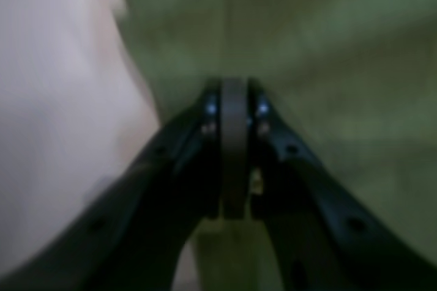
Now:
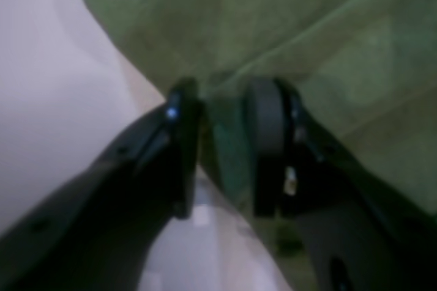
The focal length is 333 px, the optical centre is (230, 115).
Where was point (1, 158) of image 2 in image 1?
out of view
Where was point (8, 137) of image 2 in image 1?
out of view
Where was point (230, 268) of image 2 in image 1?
hidden
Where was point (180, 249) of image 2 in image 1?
[71, 162]
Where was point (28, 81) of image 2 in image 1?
out of view
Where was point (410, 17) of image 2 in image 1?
out of view
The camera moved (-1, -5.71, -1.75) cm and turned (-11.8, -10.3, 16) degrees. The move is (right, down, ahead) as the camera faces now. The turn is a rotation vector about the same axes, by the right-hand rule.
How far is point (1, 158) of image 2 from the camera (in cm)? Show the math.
Match in image 1: out of view, so can't triangulate
Estimated depth ≈ 15.9 cm
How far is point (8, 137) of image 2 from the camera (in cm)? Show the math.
Match in image 1: out of view, so can't triangulate
Estimated depth ≈ 15.3 cm
